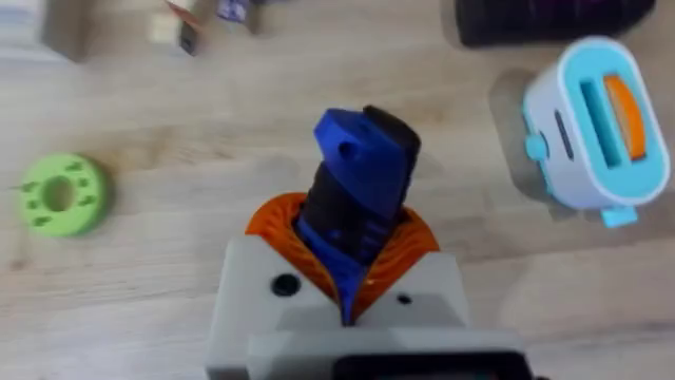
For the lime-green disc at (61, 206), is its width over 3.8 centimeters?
Yes

